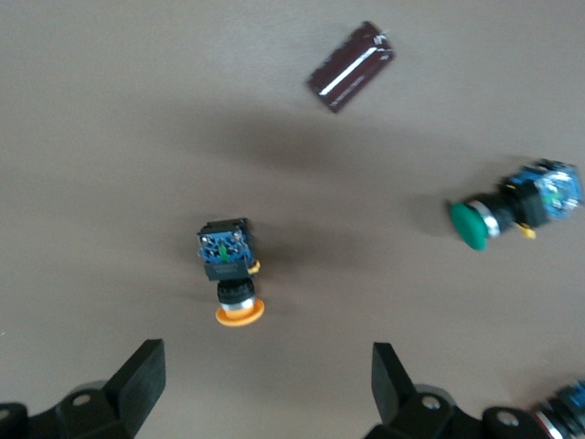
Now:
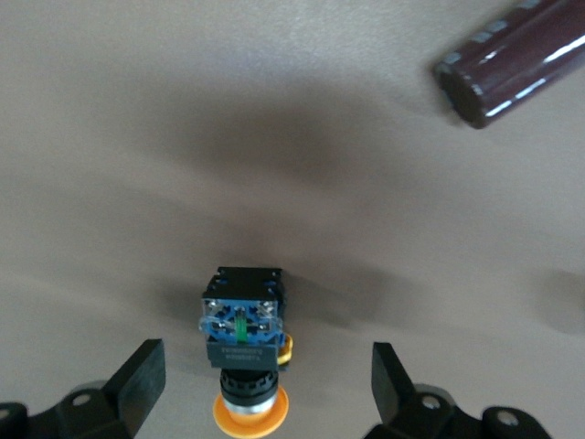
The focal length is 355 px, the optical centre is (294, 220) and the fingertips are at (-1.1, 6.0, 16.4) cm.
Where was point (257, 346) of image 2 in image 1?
[233, 261]
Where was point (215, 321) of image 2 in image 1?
[207, 249]
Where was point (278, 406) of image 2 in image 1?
[256, 306]
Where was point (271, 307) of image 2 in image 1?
[239, 236]
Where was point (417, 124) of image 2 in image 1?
[307, 116]
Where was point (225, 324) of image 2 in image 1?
[213, 251]
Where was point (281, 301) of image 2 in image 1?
[246, 234]
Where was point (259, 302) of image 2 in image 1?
[230, 233]
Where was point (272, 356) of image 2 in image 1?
[244, 267]
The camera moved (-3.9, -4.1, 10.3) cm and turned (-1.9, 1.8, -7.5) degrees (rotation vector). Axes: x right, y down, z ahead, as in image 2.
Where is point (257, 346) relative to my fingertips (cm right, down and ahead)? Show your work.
Same point in image 1: (233, 261)
Lens distortion: small
Without the rotation = (233, 261) rotated by (1.9, -1.8, 7.5) degrees = (218, 240)
Shift in y = 240 - 346 = -106 px
Pixels from centre = 240 - 220 = 20 px
Depth = (focal length * move down - pixels from centre * move ahead) / shift = (355 * (-4.1) - 20 * 10.3) / (-106) = (-1455.5 - 206) / (-106) = -1661.5 / (-106) = 15.7 cm
Right of the camera = (x - centre x) * depth / focal length = (257 - 294) * 15.7 / 355 = -1.6 cm
Down from the camera = (y - centre y) * depth / focal length = (346 - 220) * 15.7 / 355 = 5.6 cm
Offset = (right, down, depth) - fingertips = (-1.6, 5.6, 15.7) - (-1.1, 6.0, 16.4) = (-0.5, -0.4, -0.7) cm
Between the fingers? yes
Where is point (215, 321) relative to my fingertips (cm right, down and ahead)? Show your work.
Same point in image 1: (207, 249)
Lens distortion: small
Without the rotation = (207, 249) rotated by (1.9, -1.8, 7.5) degrees = (193, 225)
Shift in y = 225 - 321 = -96 px
Pixels from centre = 225 - 220 = 5 px
Depth = (focal length * move down - pixels from centre * move ahead) / shift = (355 * (-4.1) - 5 * 10.3) / (-96) = (-1455.5 - 51.5) / (-96) = -1507 / (-96) = 15.7 cm
Right of the camera = (x - centre x) * depth / focal length = (215 - 294) * 15.7 / 355 = -3.5 cm
Down from the camera = (y - centre y) * depth / focal length = (321 - 220) * 15.7 / 355 = 4.5 cm
Offset = (right, down, depth) - fingertips = (-3.5, 4.5, 15.7) - (-1.1, 6.0, 16.4) = (-2.4, -1.5, -0.7) cm
Between the fingers? maybe
